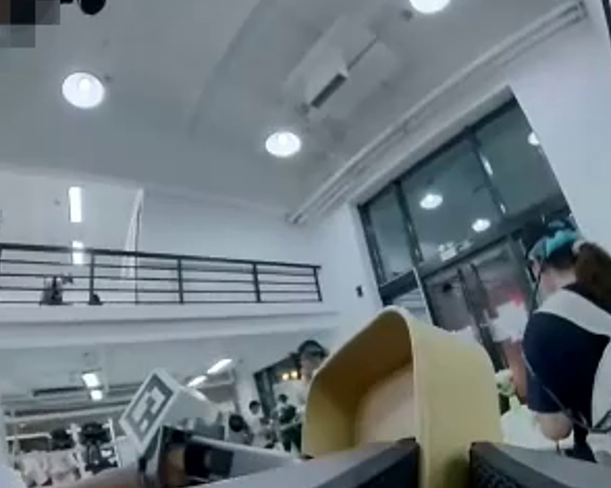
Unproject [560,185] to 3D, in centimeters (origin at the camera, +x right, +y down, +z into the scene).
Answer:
(304.6, -86.6, 303.2)

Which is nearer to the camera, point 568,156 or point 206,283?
point 568,156

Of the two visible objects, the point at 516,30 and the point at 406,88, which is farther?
the point at 406,88

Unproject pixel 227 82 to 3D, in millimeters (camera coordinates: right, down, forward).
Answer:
(-1304, -2440, 4968)

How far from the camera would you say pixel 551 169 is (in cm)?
316.0

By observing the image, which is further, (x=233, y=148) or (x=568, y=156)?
(x=233, y=148)

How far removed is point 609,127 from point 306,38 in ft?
13.800

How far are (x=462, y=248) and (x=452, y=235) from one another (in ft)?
1.138

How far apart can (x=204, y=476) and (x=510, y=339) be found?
426.4 centimetres

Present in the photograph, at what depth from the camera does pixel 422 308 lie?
15.254ft

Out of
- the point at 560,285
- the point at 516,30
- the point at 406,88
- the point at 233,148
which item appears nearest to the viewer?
the point at 560,285

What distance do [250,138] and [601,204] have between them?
5565mm

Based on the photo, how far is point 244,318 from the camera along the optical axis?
5.085 meters

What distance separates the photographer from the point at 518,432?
3.314ft

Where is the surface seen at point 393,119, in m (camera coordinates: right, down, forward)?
(1.359, -2.153, 5.142)

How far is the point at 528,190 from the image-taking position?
3414mm

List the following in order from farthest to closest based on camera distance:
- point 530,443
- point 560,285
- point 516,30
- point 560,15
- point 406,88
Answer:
1. point 406,88
2. point 516,30
3. point 560,15
4. point 530,443
5. point 560,285

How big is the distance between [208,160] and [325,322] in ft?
11.913

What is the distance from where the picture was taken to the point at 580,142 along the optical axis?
105.90 inches

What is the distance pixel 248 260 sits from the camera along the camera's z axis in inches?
231.64

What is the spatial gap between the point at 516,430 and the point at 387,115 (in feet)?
16.879

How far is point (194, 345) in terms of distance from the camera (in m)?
4.875

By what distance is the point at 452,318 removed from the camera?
4164mm
